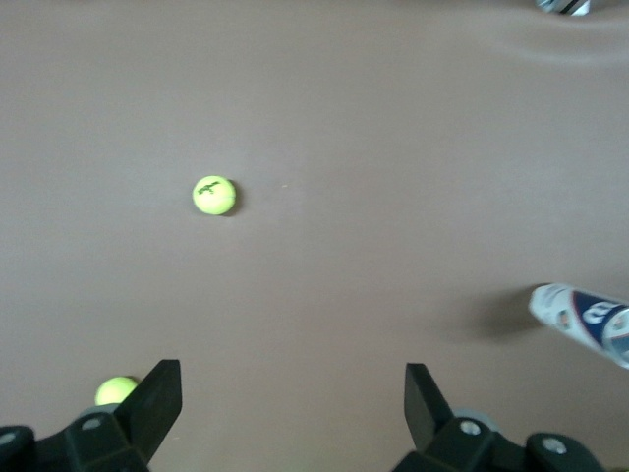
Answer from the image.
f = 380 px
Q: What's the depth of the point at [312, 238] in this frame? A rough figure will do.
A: approx. 69 centimetres
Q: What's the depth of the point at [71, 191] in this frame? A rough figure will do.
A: approx. 73 centimetres
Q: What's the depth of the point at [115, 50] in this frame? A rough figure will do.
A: approx. 71 centimetres
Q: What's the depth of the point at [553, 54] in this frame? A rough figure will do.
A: approx. 64 centimetres
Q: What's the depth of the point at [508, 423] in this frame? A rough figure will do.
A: approx. 67 centimetres
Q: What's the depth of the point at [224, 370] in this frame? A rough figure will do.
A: approx. 72 centimetres
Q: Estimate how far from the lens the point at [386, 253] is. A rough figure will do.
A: approx. 68 centimetres
